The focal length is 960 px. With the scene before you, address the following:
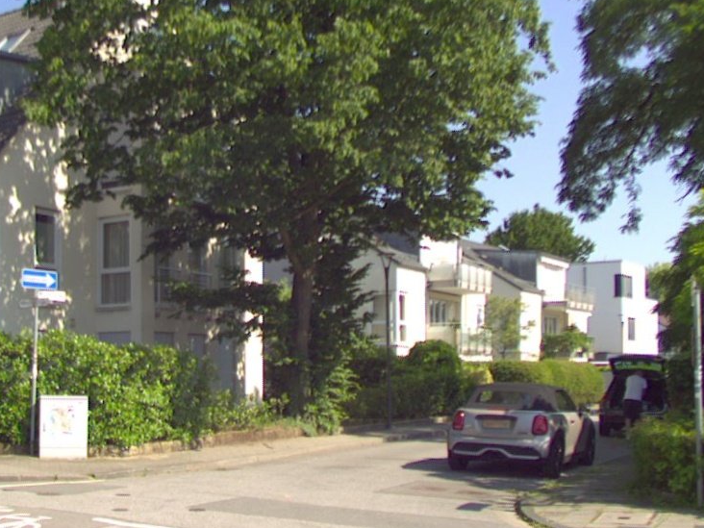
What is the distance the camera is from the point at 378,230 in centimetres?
2376

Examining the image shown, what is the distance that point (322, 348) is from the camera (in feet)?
75.7

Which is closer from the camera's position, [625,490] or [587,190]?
[625,490]

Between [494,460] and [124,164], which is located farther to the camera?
[124,164]

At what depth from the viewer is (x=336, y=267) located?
76.5ft

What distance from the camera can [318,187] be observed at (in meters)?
21.4

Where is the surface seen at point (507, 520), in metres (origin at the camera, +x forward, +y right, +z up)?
(11.31, 1.74, -2.85)

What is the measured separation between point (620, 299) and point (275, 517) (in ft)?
223

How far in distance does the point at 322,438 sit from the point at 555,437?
26.4 ft

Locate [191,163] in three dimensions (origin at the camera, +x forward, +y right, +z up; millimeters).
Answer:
(16534, -2768, 1698)

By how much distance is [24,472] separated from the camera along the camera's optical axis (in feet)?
45.1

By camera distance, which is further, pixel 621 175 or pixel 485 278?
pixel 485 278

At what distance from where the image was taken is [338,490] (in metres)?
13.6

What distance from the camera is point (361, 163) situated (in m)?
16.8

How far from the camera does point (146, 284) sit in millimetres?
24055

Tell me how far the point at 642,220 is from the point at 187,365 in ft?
49.1

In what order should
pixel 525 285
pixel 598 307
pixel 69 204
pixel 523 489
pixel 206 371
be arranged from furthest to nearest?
pixel 598 307, pixel 525 285, pixel 69 204, pixel 206 371, pixel 523 489

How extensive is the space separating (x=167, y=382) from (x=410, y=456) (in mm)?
5237

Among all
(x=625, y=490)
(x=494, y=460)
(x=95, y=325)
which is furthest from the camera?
(x=95, y=325)

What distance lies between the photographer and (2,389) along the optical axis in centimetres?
1517

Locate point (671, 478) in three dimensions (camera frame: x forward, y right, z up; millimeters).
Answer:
(11784, 3594, -2421)

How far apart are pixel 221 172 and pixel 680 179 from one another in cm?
1099

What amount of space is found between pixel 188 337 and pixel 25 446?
10565 millimetres
